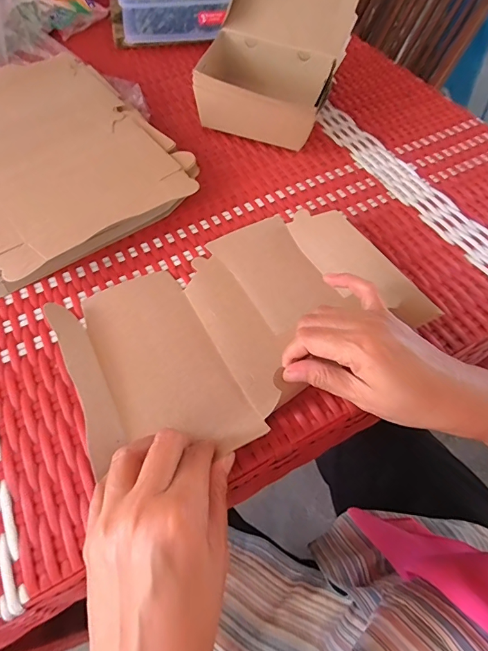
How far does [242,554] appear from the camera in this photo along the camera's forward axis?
44.5 centimetres

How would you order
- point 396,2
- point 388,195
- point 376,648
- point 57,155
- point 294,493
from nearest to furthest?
point 376,648, point 57,155, point 388,195, point 294,493, point 396,2

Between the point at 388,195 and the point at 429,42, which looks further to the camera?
the point at 429,42

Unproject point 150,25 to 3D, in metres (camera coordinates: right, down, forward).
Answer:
(-0.137, -0.441, 0.561)

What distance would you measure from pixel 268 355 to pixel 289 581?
25.0 centimetres

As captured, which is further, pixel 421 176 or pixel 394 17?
pixel 394 17

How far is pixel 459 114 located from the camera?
0.51 meters

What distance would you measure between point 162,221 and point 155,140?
0.09 metres

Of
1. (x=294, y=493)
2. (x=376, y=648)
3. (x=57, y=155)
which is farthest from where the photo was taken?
(x=294, y=493)

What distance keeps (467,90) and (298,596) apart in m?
1.94

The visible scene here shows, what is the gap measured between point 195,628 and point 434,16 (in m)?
1.41

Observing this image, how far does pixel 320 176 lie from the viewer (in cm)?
44.6

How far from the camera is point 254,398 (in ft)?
1.01

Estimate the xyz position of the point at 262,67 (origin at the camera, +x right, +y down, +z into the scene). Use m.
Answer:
(0.022, -0.309, 0.466)

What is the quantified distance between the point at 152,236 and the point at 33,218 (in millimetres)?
109

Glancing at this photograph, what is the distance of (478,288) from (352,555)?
0.28 m

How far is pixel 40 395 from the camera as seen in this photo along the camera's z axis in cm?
30.3

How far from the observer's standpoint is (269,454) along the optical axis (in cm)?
28.8

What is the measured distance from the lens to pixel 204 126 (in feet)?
1.54

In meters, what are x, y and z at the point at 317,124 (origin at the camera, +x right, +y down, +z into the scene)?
(0.092, -0.252, 0.497)

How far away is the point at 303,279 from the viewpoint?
0.37 meters

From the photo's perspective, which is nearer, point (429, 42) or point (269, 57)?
point (269, 57)

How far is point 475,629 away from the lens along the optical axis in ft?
0.79
